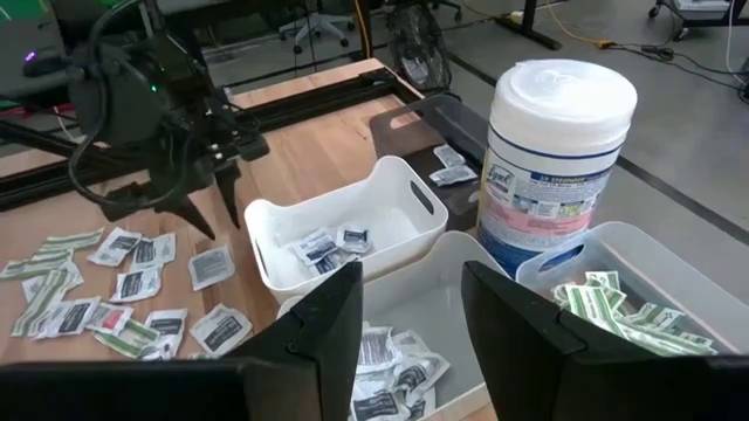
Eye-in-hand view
Along the tool's pointing axis, how far past the tip is the white canister at [565, 99] (mm)? Answer in JSON.
Answer: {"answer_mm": 195}
Tell me the horizontal and vertical moves to align the end effector with the white canister at [565, 99]. Answer in mm. Answer in JSON. Count right and up as positive.
Answer: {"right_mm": 126, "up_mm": 34}
Along the direction of approach, how far does the label at [536, 204] lie ahead of the tips (mm)? Answer in JSON.
Answer: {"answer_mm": 204}
How far to the left or right of where the gripper is pointing is the label at [536, 204] (mm)? Answer in JSON. Positive means right.
Answer: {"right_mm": 120}
